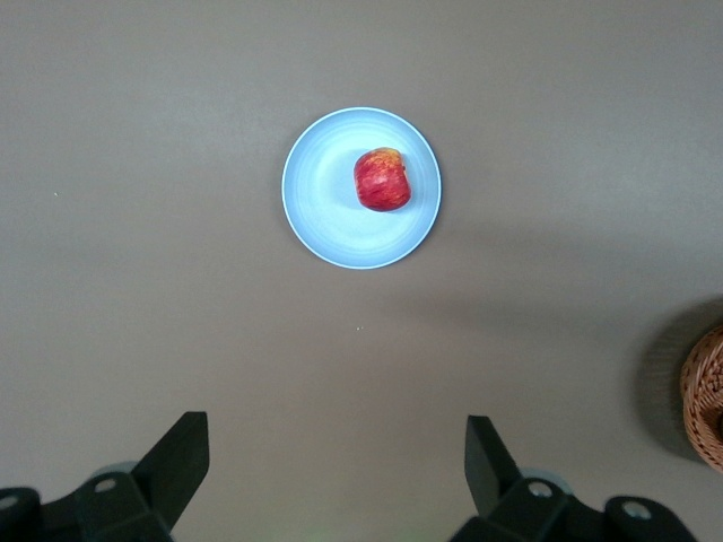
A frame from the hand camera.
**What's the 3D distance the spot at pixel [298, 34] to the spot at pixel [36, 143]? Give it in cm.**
38

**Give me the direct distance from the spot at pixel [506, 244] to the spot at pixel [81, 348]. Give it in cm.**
63

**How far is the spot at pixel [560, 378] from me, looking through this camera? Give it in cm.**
61

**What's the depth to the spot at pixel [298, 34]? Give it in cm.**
54

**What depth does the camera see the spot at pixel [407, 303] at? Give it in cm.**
60

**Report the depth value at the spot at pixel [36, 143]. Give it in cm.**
58

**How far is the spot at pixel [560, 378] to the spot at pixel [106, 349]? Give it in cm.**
66

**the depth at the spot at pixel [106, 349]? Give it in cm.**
64

